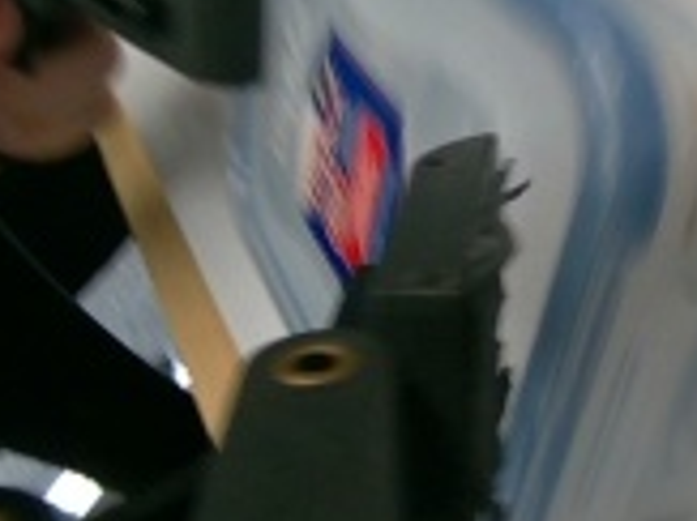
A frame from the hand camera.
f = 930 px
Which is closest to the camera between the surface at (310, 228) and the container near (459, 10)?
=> the container near (459, 10)
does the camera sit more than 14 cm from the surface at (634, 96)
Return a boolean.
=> false
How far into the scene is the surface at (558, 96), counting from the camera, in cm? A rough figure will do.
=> 9 cm
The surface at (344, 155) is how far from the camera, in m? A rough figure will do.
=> 0.17 m
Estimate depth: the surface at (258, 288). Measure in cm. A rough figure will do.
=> 27 cm
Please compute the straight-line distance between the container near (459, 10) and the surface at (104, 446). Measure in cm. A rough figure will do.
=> 43 cm
